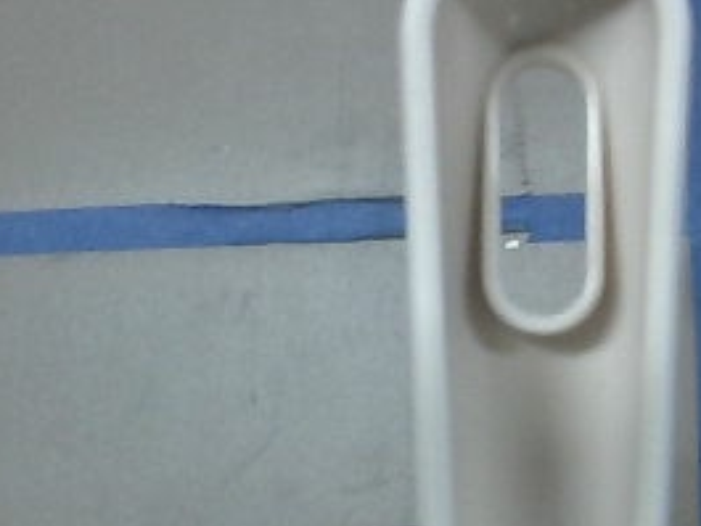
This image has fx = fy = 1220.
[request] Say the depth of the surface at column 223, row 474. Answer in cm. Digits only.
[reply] 26.3
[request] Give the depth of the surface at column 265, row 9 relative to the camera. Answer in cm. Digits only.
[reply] 27.8
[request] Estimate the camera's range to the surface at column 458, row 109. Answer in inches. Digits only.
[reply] 6.0
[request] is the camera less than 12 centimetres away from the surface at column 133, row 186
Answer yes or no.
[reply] No.
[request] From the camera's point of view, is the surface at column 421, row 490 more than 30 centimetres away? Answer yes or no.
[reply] No.
